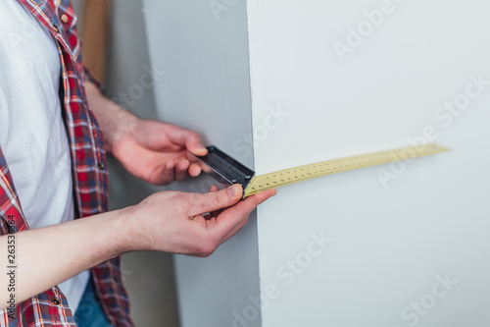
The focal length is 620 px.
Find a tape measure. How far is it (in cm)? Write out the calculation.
Position in the image: (302, 173)
Edge pixels: (206, 171), (447, 149)
Size in pixels = sqrt((447 - 206)^2 + (171 - 149)^2) = 242 px
Real size ≈ 31.0 cm
Distance = focal length * real size / size in pixels = 620 * 31.0 / 242 = 79.4 cm
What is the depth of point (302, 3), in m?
0.723
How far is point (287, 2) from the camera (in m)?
0.714
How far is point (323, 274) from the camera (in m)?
0.849
